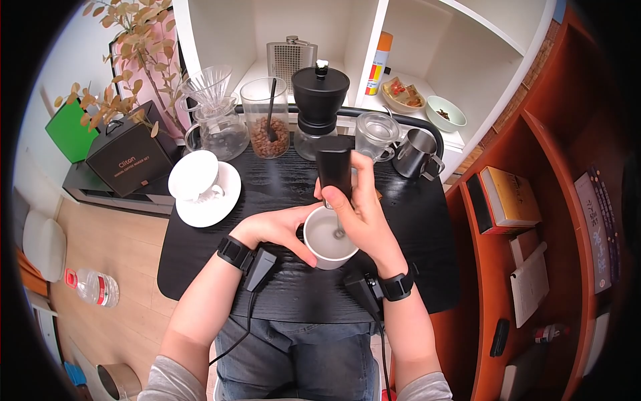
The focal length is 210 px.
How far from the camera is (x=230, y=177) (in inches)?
14.45

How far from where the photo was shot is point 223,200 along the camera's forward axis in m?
0.346

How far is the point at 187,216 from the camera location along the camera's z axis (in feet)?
1.058

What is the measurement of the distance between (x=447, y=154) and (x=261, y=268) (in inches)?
22.40

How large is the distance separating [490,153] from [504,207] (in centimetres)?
15.7

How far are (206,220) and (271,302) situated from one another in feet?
0.605

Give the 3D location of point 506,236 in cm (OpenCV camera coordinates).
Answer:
(57.7, 10.6, 45.7)

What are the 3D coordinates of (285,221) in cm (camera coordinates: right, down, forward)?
(-5.5, 2.6, 28.2)

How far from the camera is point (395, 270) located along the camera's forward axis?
0.235 meters

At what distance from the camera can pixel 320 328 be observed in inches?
15.31

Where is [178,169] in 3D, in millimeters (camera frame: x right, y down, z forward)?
(-260, -58, 293)

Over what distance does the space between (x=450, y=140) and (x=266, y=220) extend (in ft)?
1.733

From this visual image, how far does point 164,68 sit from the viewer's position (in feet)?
1.330

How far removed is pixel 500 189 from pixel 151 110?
1.212m

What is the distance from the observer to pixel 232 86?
480mm

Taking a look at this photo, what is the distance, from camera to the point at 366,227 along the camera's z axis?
0.219m

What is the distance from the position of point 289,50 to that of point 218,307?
525mm

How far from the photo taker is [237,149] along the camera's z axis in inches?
16.59
